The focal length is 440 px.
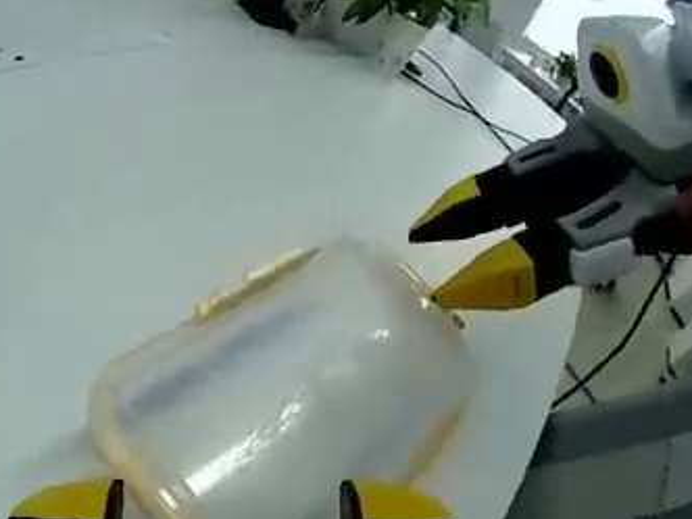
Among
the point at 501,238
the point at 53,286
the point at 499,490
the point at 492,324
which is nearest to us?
the point at 53,286

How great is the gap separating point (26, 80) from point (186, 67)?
18.4 cm

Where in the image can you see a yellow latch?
(253, 280)

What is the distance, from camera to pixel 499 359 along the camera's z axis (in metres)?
0.362

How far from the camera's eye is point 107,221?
0.841 ft

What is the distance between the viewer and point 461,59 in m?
1.274

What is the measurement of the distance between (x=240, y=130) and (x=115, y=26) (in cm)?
26.6

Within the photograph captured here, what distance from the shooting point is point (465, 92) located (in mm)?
941

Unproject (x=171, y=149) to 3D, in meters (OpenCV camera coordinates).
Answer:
(-0.139, -0.093, 0.335)

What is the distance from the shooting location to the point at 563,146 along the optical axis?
0.218 metres

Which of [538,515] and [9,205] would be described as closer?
[9,205]

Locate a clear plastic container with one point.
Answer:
(276,409)

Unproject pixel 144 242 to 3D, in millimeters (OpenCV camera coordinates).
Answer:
(-127, -11, 261)

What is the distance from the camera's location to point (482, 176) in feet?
0.765

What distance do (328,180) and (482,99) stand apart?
2.434 ft

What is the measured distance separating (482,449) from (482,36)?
3.292 m

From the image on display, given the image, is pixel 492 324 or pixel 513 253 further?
pixel 492 324

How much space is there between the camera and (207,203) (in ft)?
1.023

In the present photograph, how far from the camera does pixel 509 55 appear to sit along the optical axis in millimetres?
2866
